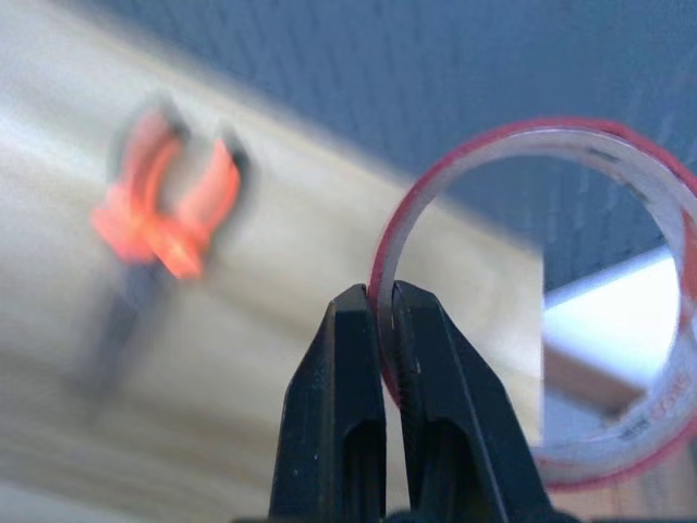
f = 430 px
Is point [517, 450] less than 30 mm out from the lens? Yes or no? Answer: No.
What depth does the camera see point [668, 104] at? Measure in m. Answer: 0.222 m.
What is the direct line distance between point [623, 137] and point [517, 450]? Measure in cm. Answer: 7.6 cm.
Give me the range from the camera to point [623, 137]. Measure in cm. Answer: 9.6 cm.
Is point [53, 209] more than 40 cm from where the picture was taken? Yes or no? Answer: No.
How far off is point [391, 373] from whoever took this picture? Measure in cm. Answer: 8.6 cm.
